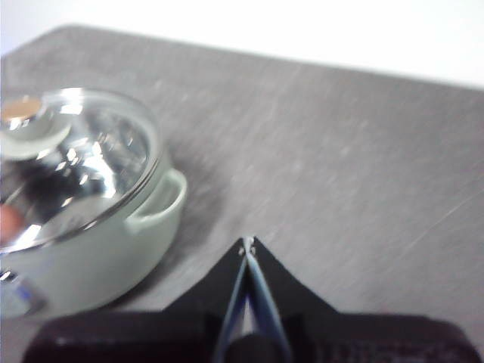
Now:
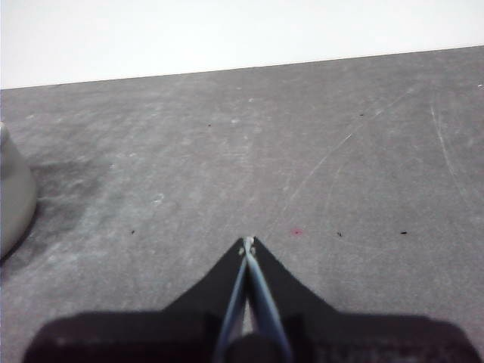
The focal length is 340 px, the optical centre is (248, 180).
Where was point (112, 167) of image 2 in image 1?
[233, 179]
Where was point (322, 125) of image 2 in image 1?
[433, 186]
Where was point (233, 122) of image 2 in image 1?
[345, 152]
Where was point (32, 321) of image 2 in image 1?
hidden
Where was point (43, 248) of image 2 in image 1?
[183, 257]
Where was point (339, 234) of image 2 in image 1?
hidden
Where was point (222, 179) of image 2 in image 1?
[330, 228]
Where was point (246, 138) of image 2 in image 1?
[355, 179]
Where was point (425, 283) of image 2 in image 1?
out of view
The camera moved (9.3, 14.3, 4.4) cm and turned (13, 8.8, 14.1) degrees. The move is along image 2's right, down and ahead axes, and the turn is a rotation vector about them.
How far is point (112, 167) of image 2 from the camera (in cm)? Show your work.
Same point in image 1: (233, 179)
Lens distortion: small
With the camera's turn undone = (233, 179) rotated by (-13, -8.8, -14.1) degrees = (189, 268)
Shift in y = 268 − 167 = 101 px
Pixels from centre = 268 − 180 = 88 px
Depth = (focal length × move down − pixels from centre × move ahead) ÷ shift = (340 × 14.3 − 88 × 4.4) ÷ 101 = (4862 − 387.2) ÷ 101 = 4474.8 ÷ 101 = 44.3 cm
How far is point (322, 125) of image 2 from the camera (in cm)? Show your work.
Same point in image 1: (433, 186)
Lens distortion: small
With the camera's turn undone = (433, 186) rotated by (-13, -8.8, -14.1) degrees = (378, 224)
Shift in y = 224 − 125 = 99 px
Pixels from centre = 224 − 180 = 44 px
Depth = (focal length × move down − pixels from centre × move ahead) ÷ shift = (340 × 14.3 − 44 × 4.4) ÷ 99 = (4862 − 193.6) ÷ 99 = 4668.4 ÷ 99 = 47.2 cm
